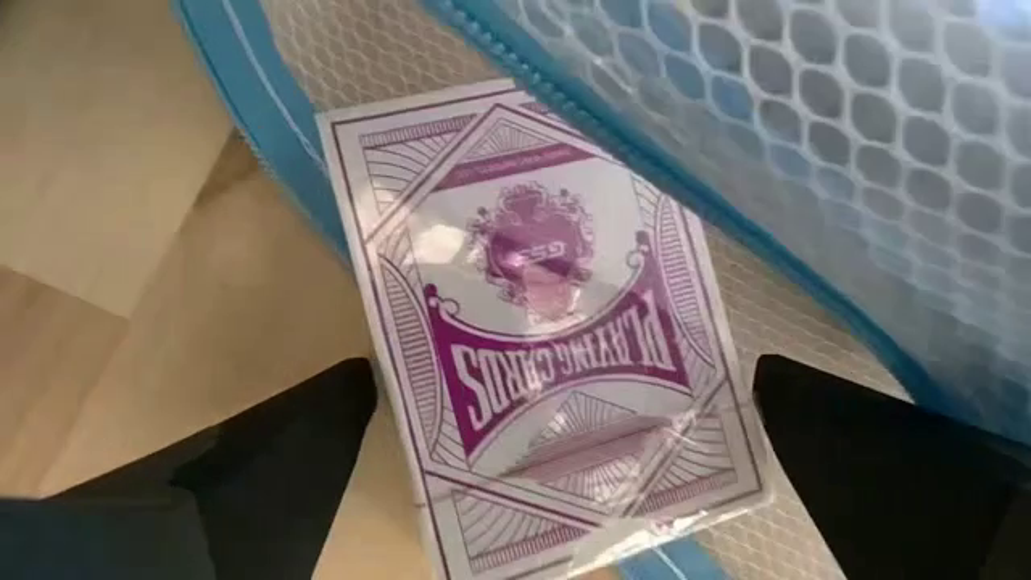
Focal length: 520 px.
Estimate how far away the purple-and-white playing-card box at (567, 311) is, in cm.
9.5
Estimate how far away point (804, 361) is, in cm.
11.9
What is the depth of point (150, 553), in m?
0.052
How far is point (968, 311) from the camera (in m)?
0.060
